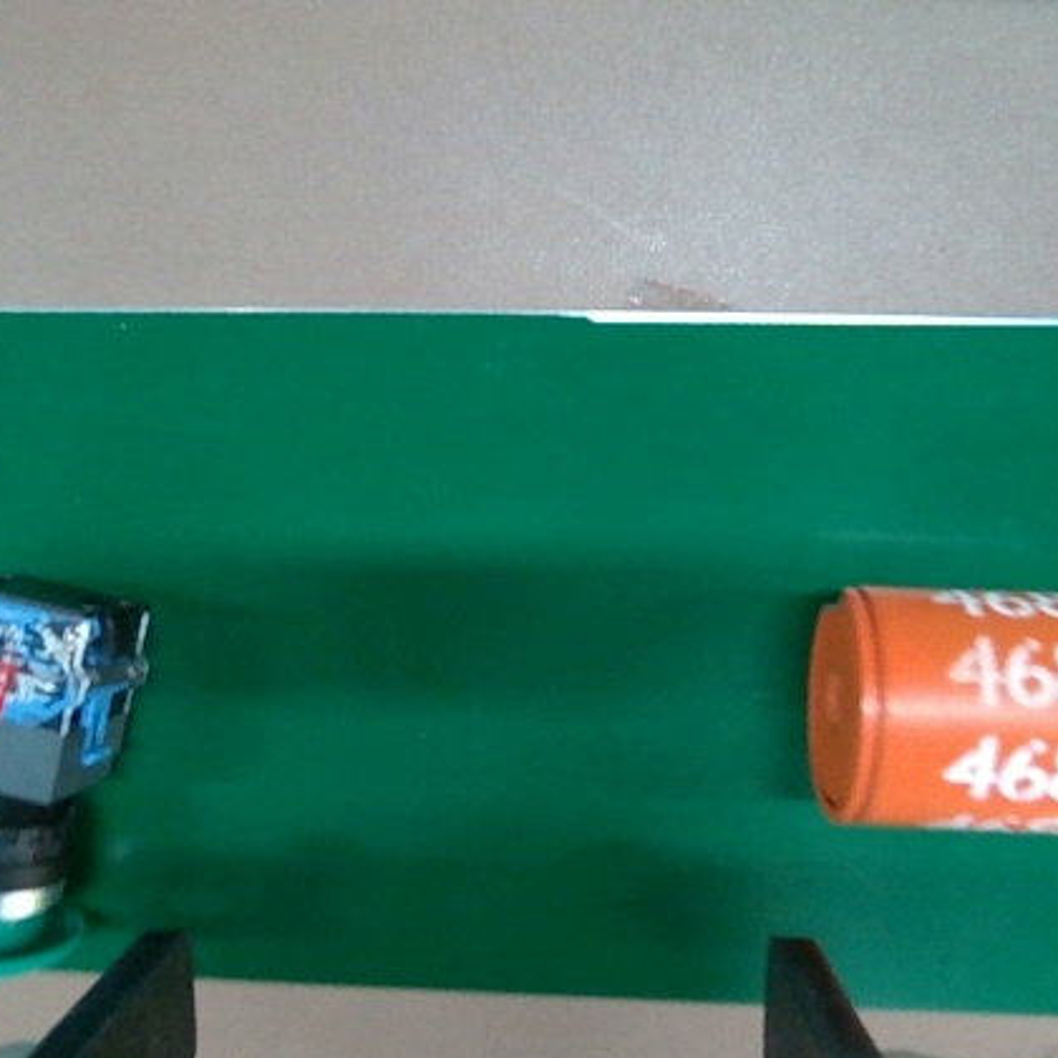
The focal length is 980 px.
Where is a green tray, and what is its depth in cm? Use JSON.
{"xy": [482, 578], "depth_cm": 20.2}
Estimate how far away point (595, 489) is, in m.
0.197
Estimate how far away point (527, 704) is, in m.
0.206
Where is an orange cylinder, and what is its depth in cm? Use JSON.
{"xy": [968, 711], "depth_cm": 16.4}
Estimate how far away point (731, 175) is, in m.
0.251
